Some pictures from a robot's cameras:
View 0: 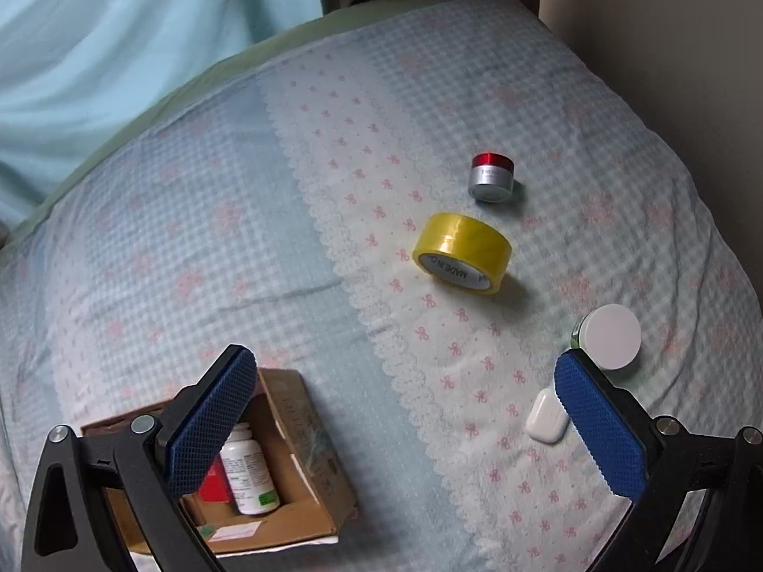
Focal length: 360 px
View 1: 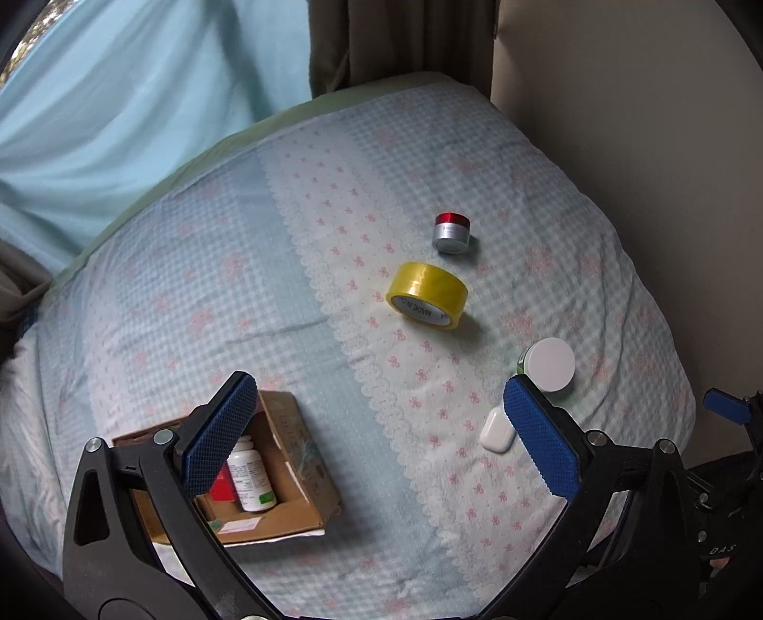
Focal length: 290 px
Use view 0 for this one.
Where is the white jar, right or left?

left

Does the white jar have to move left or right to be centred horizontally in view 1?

right

